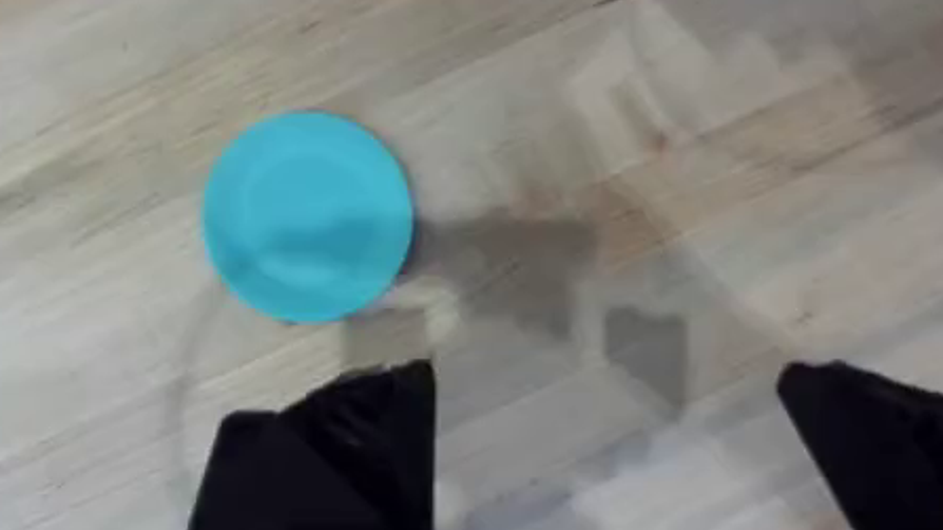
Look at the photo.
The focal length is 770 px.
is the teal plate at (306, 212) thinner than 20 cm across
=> yes
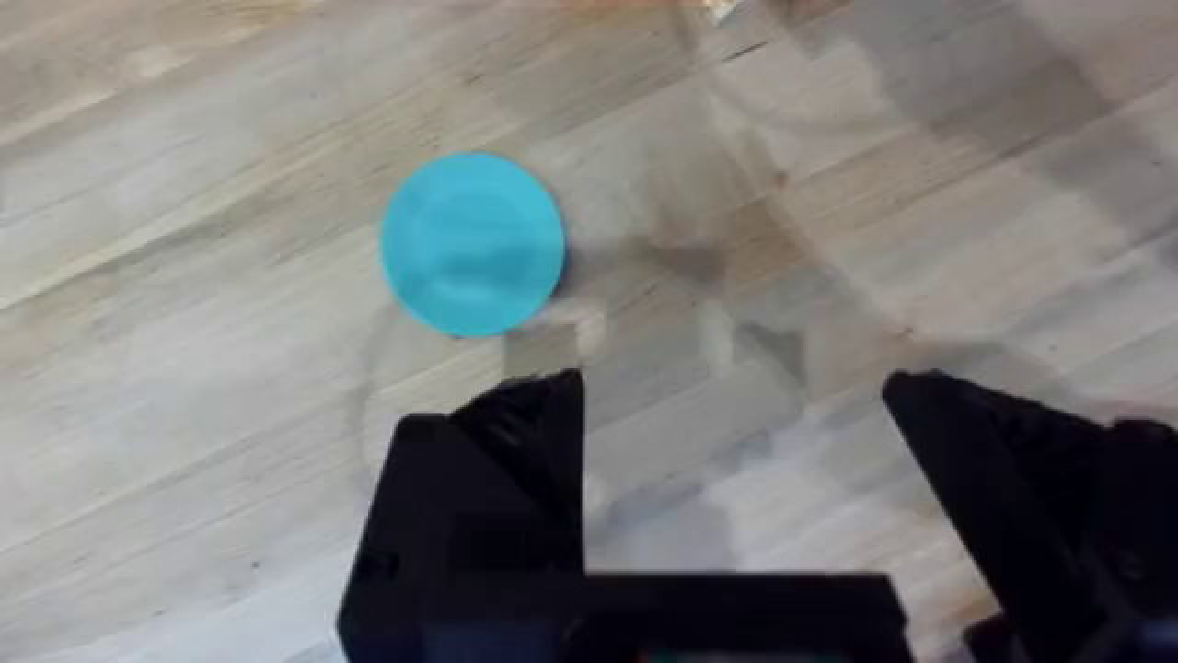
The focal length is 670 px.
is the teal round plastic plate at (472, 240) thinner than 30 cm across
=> yes
